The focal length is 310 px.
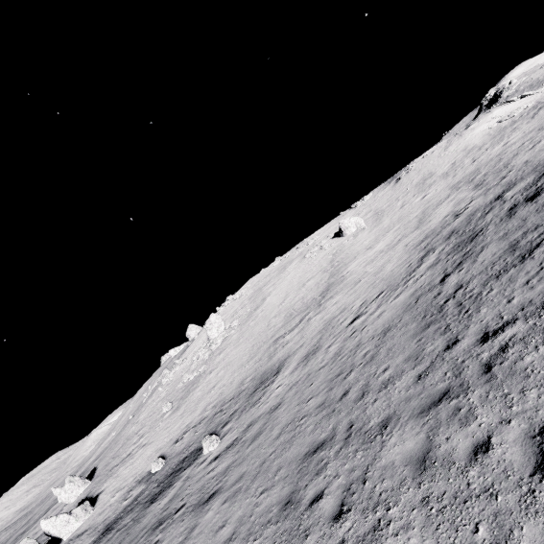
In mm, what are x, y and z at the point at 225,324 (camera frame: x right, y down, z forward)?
(-6889, 8006, 45318)

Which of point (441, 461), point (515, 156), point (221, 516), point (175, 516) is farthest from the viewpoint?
point (515, 156)

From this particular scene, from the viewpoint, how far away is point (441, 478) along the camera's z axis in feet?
18.7

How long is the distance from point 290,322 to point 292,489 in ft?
66.9

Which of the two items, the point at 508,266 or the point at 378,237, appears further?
the point at 378,237

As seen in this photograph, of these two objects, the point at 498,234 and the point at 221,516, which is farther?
the point at 498,234

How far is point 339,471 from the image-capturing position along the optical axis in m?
7.85

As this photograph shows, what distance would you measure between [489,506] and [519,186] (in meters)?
18.4

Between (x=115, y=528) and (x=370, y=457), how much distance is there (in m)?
17.5

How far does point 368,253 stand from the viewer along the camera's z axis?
99.4 feet

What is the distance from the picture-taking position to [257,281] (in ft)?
174

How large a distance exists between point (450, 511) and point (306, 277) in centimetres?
3338

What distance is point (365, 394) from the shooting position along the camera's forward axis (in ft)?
33.6

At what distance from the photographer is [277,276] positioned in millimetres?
47567

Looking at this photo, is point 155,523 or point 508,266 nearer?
point 508,266

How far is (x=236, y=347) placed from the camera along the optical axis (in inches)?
1347

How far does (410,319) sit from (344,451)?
21.2 ft

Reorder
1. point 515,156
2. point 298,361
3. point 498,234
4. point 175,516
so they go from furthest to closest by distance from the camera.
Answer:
1. point 515,156
2. point 298,361
3. point 498,234
4. point 175,516

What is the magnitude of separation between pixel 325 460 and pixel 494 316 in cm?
639

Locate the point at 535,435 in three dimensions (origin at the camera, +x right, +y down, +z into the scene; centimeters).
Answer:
(447, 278, 521)

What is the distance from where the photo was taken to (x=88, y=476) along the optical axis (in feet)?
119

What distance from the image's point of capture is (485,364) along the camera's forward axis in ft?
24.7

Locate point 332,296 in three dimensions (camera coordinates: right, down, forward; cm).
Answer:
(519, 224, 2653)
